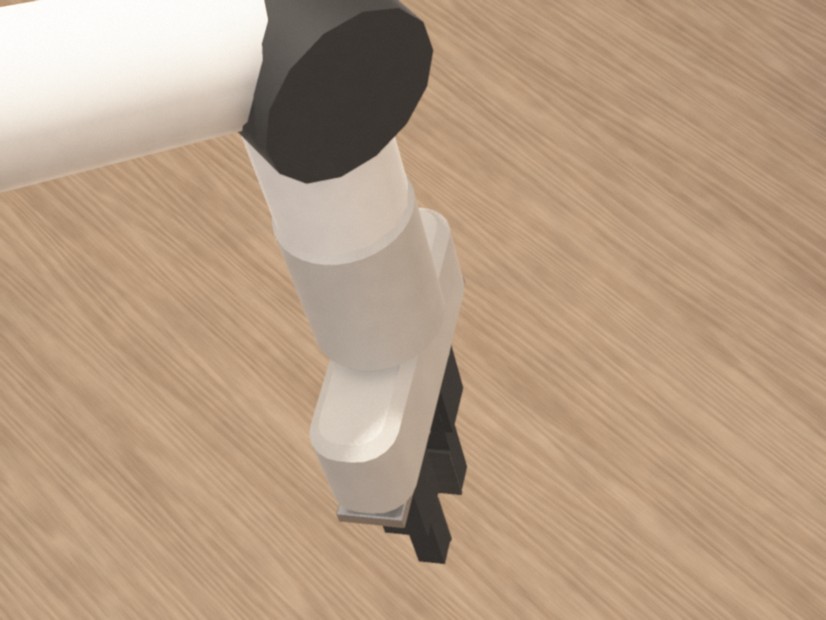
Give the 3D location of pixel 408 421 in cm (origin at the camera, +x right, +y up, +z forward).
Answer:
(-0.2, -3.7, 56.0)

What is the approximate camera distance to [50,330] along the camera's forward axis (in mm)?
2020

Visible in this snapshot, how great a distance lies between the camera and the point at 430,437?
25.64 inches

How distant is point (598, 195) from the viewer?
211.5 cm

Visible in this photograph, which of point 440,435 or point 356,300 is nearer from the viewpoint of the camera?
point 356,300

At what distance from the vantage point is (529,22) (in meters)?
2.31

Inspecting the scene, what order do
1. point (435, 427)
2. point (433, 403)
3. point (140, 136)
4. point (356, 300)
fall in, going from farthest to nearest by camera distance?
1. point (435, 427)
2. point (433, 403)
3. point (356, 300)
4. point (140, 136)

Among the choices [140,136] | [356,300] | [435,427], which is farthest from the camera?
[435,427]

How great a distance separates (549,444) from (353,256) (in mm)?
1400

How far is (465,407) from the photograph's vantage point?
1.93 m

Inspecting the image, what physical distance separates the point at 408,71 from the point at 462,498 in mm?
1417

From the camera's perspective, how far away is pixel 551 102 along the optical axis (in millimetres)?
2217

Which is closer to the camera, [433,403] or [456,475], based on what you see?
[433,403]

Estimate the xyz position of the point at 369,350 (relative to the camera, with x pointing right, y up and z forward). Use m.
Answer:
(-0.014, -0.013, 0.549)

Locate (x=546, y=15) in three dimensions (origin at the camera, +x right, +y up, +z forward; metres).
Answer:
(0.185, 0.408, 2.320)

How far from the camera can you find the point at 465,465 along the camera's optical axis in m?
0.68

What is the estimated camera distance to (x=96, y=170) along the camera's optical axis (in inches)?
85.65

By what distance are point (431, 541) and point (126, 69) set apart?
288 millimetres

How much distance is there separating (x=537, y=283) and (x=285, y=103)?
160.4 cm

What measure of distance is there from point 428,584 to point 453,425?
1.17 meters

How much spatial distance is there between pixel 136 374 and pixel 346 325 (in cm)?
147.0

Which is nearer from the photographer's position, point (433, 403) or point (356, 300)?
point (356, 300)

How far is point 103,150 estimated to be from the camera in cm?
41.7
